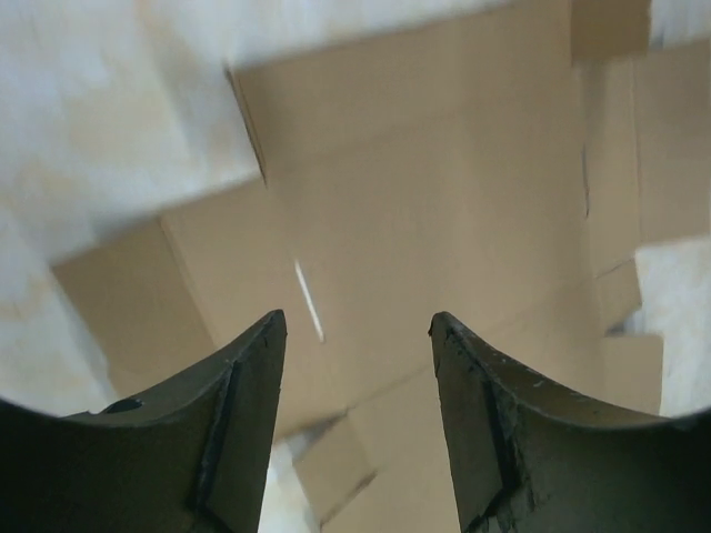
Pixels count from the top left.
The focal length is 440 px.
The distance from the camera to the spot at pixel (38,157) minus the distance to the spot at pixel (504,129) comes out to -10.7 centimeters.
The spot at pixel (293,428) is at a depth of 30.9 centimeters.
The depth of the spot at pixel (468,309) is 34.8 centimeters.
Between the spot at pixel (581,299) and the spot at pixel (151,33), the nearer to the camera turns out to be the spot at pixel (151,33).
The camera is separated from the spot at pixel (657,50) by 36.7 centimeters.
